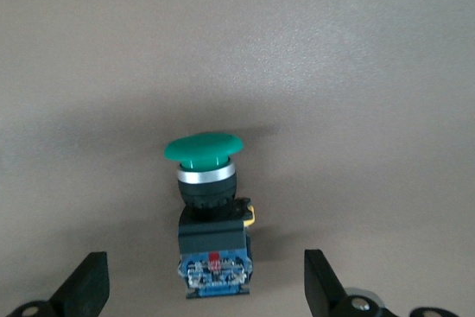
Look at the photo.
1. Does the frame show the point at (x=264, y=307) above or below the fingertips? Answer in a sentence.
In the frame, the point at (x=264, y=307) is below the fingertips.
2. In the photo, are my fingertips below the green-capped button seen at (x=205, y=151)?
Yes.
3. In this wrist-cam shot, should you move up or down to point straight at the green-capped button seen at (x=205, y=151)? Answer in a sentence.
Camera frame says up.
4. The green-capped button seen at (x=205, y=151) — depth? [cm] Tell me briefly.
Estimated at 16.6 centimeters.
